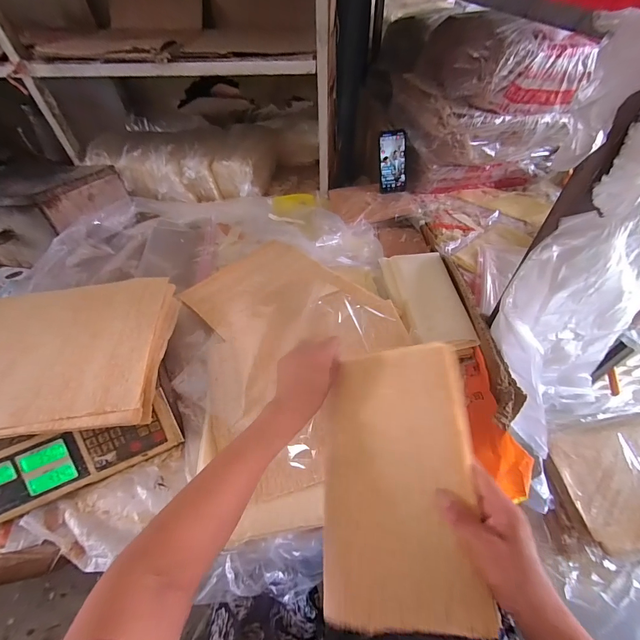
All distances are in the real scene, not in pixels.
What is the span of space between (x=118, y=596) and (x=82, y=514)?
11.90 inches

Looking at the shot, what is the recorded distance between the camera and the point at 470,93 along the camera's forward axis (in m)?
0.735

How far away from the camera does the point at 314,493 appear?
46.2 centimetres

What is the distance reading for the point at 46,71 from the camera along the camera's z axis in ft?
2.555

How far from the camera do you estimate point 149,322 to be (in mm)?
529

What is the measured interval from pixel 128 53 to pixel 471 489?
104.4cm

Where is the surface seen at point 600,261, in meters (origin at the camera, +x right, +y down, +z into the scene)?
(0.334, -0.070, 0.379)

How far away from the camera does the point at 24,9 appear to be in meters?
0.957

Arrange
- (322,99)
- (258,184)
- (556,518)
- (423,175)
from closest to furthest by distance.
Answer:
1. (556,518)
2. (322,99)
3. (423,175)
4. (258,184)

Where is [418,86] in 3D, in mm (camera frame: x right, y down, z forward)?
(260, -618, 843)

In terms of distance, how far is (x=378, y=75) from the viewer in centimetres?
104.1

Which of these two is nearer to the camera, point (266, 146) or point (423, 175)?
point (423, 175)

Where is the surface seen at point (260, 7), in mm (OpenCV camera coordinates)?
(-183, -961, 980)

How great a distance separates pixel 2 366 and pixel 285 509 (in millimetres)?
495

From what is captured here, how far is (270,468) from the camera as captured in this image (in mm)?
485

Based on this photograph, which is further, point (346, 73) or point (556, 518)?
point (346, 73)

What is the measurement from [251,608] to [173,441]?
255 mm

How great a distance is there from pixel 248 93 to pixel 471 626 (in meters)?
1.439

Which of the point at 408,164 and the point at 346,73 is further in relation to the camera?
the point at 346,73

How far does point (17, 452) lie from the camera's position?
0.465 meters

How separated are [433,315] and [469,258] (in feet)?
0.663

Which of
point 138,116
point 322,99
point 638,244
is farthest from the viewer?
point 138,116

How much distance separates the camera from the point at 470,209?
870 millimetres
